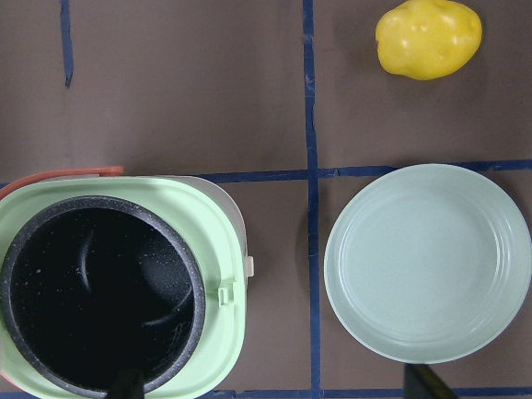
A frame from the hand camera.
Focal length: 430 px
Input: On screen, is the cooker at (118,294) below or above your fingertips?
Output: Above
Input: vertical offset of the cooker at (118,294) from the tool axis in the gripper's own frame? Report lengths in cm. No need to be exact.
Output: 3cm down
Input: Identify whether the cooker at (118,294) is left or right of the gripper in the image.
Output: Left
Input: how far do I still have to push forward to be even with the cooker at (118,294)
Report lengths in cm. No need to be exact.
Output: 22cm
